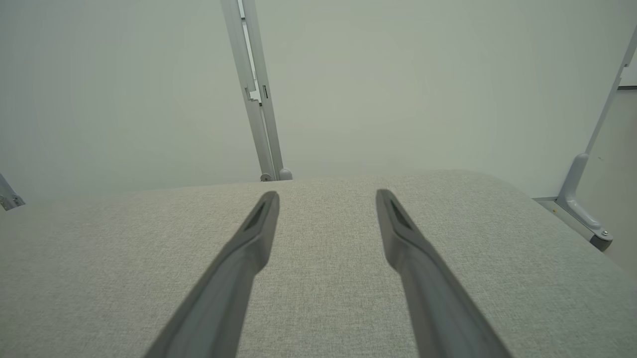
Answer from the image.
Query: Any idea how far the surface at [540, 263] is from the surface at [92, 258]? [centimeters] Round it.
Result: 54 centimetres
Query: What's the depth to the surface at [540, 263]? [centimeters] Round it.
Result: 26 centimetres
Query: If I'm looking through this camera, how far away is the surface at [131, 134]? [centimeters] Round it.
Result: 74 centimetres
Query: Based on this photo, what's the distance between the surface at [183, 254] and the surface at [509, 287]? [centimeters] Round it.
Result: 36 centimetres
